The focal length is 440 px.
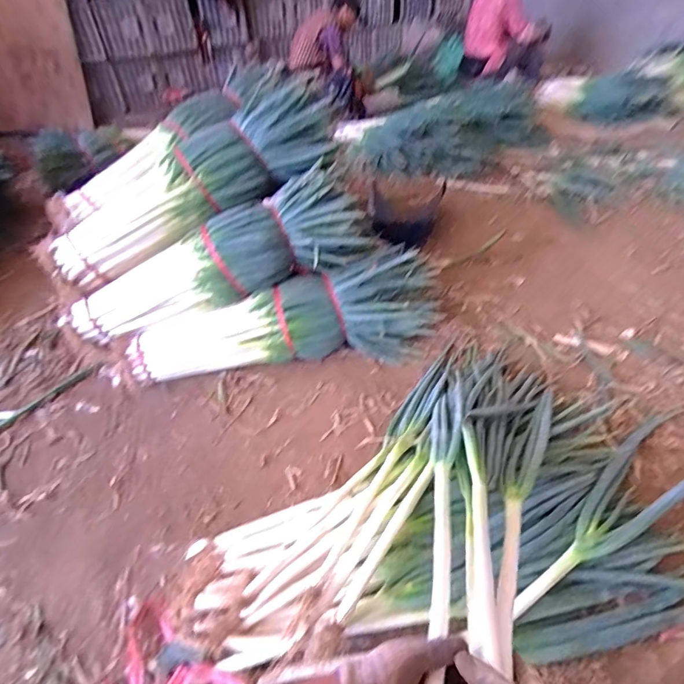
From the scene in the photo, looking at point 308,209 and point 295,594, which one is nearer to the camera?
point 295,594

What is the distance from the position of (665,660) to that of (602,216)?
1.74 metres

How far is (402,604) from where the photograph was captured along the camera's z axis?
2.433ft

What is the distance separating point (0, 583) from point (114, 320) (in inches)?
25.72

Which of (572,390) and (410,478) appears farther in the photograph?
(572,390)

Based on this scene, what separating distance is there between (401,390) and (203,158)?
0.85 meters

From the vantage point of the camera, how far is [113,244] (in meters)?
1.24

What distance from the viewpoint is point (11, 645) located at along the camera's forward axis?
81.4cm

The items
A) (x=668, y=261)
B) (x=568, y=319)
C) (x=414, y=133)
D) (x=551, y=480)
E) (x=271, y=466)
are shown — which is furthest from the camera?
(x=414, y=133)

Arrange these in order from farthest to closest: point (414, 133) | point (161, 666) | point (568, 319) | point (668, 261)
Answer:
point (414, 133)
point (668, 261)
point (568, 319)
point (161, 666)

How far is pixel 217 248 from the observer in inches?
45.97

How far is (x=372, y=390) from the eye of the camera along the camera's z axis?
1196 mm

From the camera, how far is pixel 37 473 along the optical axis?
1118 millimetres

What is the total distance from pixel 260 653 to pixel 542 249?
1628 mm

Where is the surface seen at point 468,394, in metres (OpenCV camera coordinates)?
(0.290, 0.121, 0.998)

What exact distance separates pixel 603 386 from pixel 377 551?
0.77 meters

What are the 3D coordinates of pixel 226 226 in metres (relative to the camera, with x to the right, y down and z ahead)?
(-0.318, -0.318, 1.201)

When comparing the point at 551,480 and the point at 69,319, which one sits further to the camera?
the point at 69,319

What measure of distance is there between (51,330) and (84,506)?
0.78 metres

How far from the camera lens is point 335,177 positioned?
1232 millimetres

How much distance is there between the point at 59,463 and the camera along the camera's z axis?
1133mm

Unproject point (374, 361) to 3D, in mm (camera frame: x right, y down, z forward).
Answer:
(95, 59, 1293)

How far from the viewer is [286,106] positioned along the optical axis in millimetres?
1200
